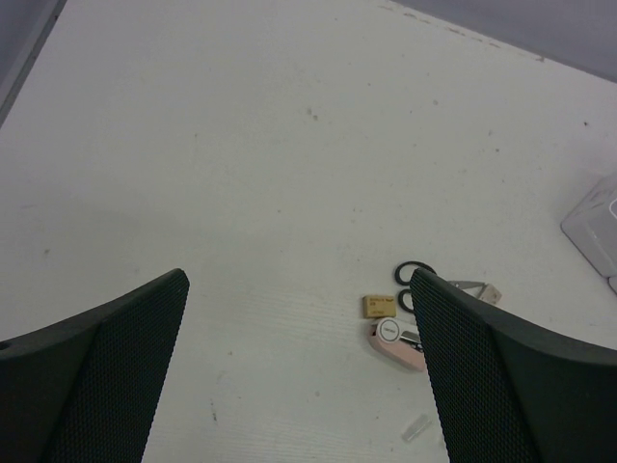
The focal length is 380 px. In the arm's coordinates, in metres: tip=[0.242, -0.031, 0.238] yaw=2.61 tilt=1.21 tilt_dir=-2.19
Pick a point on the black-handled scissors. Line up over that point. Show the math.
Black-handled scissors: pixel (401, 282)
Where the gripper would land: (246, 342)
Error right in the image ≈ 0.165 m
Error up in the image ≈ 0.067 m
Image right, in the arm's axes = (cos(yaw), sin(yaw)) = (cos(2.61), sin(2.61)) = (-0.862, 0.507)
Image up, in the arm's axes = (-sin(yaw), cos(yaw)) = (-0.507, -0.862)
Move = error right × image right + error up × image up = 0.165 × (-0.862, 0.507) + 0.067 × (-0.507, -0.862) = (-0.176, 0.026) m
Goal = tip + move = (0.242, -0.031) + (-0.176, 0.026) = (0.066, -0.005) m
Length of the move = √((-0.176)² + 0.026²) = 0.178 m
Lined up already (within 0.02 m)? 0.178 ≥ 0.02, so no
